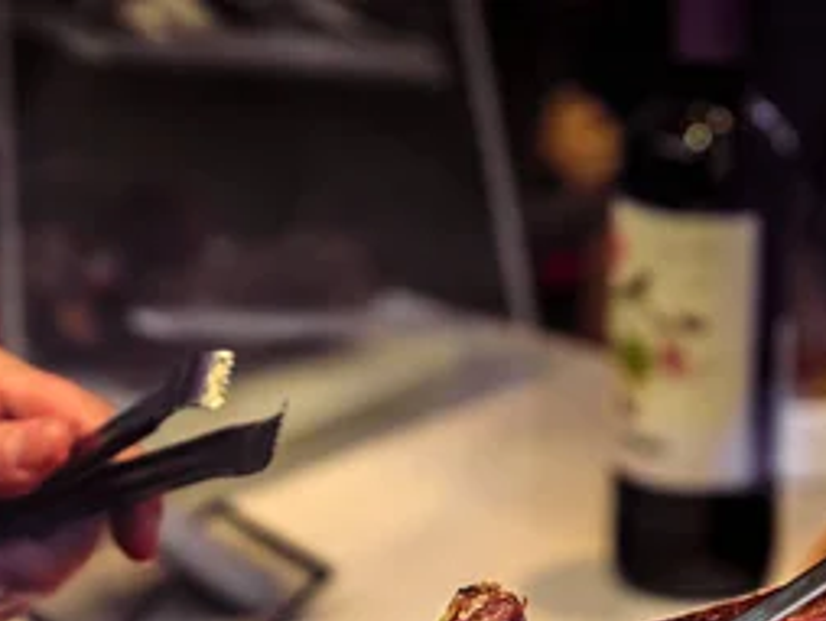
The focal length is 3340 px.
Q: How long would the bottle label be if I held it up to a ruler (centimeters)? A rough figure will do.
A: About 12 centimeters.
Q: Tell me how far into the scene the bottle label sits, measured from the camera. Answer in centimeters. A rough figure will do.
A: About 143 centimeters.
